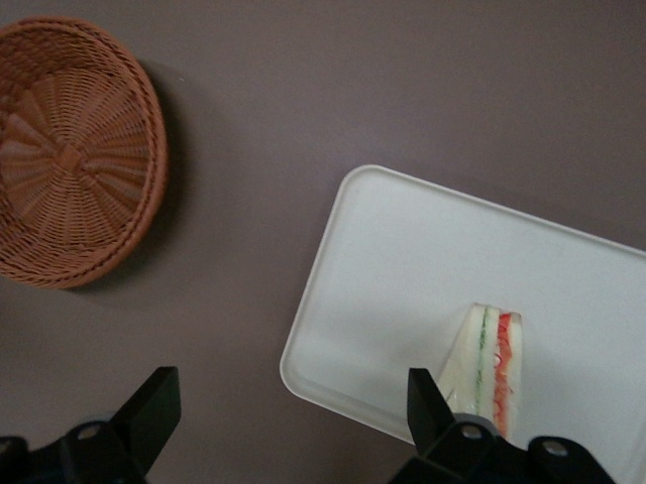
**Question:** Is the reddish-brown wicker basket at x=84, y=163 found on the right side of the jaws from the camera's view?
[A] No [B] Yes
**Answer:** A

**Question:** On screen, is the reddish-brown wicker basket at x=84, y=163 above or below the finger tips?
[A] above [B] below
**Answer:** A

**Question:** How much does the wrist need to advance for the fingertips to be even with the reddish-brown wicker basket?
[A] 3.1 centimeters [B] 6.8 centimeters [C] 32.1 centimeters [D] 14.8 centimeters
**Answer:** C

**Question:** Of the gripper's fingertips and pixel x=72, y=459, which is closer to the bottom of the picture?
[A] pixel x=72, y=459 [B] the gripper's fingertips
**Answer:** A

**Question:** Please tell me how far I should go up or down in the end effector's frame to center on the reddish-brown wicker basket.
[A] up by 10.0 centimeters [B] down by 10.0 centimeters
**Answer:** A

